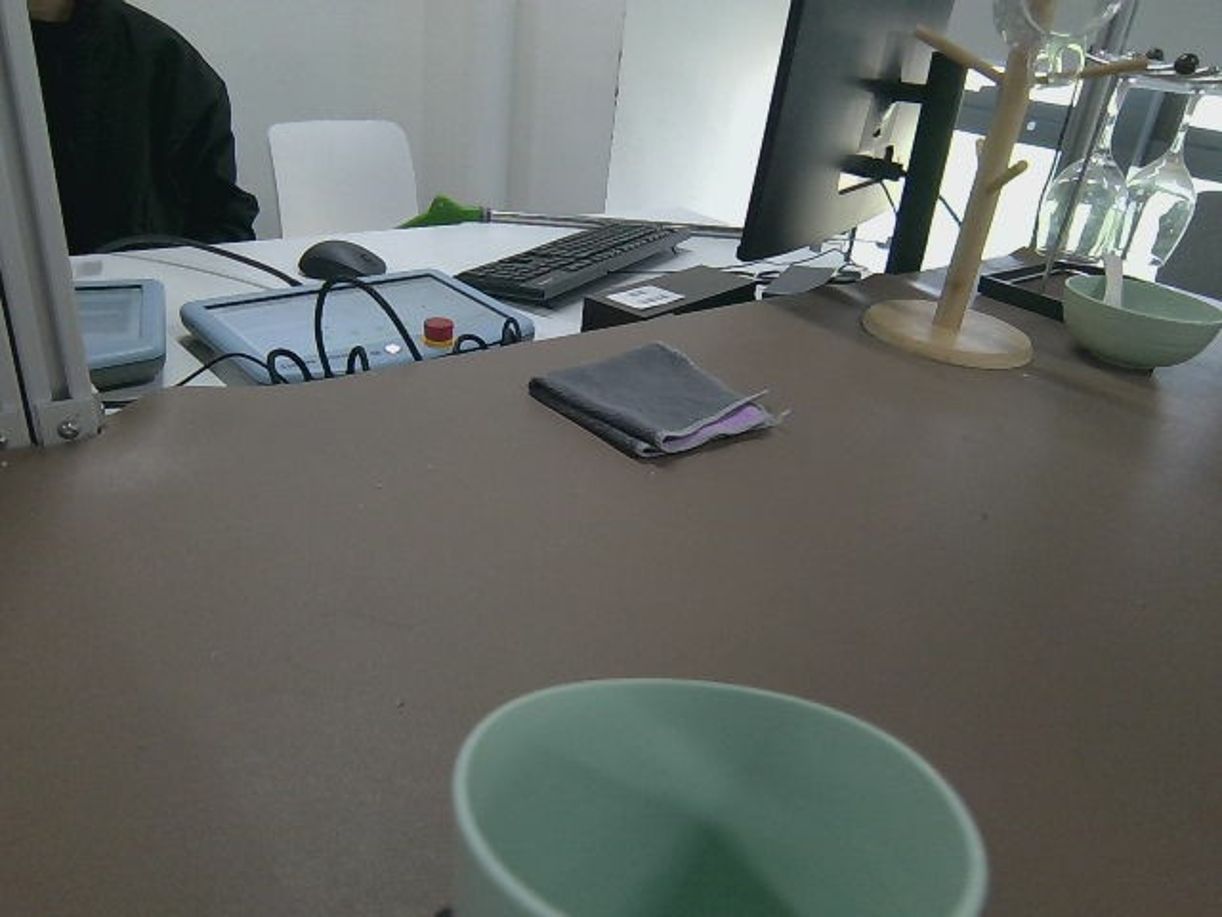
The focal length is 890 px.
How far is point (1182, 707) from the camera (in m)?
0.382
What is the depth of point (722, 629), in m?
0.395
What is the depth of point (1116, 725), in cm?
36.7
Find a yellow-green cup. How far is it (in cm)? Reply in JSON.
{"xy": [646, 797], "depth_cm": 16.0}
